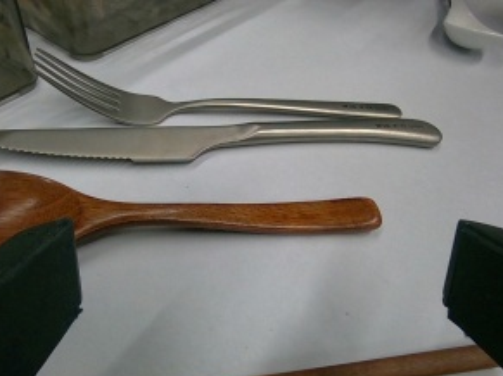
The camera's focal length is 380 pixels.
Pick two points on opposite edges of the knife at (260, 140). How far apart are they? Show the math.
Actual size: about 21.0 cm
Edges: (4, 148), (440, 135)
Size in the image = sqrt((440 - 4)^2 + (148 - 135)^2) = 436 px
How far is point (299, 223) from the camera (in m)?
0.148
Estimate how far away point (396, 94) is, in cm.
23.0
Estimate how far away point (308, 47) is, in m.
0.251
